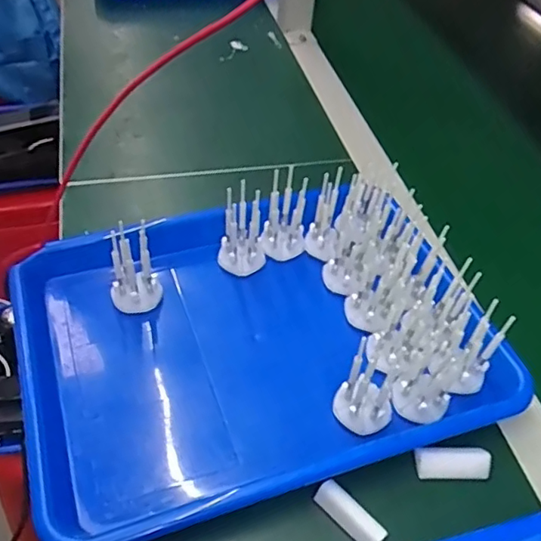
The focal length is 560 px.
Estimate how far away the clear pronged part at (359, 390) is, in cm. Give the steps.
Edges: (363, 337), (363, 436)
True size ≈ 6.6 cm
Size in pixels = 436 - 337 = 99 px
Depth = focal length * true size / size in pixels = 560 * 6.6 / 99 = 37.3 cm
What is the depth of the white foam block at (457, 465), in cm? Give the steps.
Edges: (415, 462), (491, 462)
True size ≈ 5.0 cm
Size in pixels = 491 - 415 = 76 px
Depth = focal length * true size / size in pixels = 560 * 5.0 / 76 = 36.8 cm
